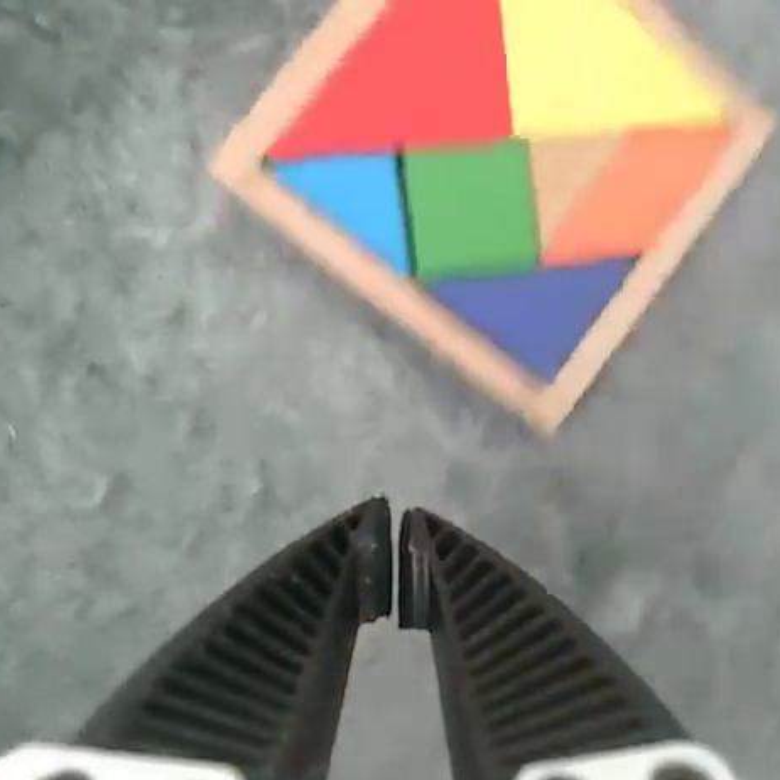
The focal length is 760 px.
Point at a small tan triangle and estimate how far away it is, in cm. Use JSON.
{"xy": [564, 164], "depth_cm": 21.8}
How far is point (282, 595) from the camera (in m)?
0.103
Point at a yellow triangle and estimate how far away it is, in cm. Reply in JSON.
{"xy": [591, 71], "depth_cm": 21.7}
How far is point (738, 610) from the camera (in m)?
0.259
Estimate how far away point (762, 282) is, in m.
0.250
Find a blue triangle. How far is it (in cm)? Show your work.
Location: (355, 189)
Edge pixels: (335, 226), (385, 156)
Size in the image = √((385 - 335)² + (226 - 156)²) = 86 px
Actual size ≈ 2.4 cm
Depth = focal length · actual size / size in the image = 760 · 2.4 / 86 = 21.2 cm
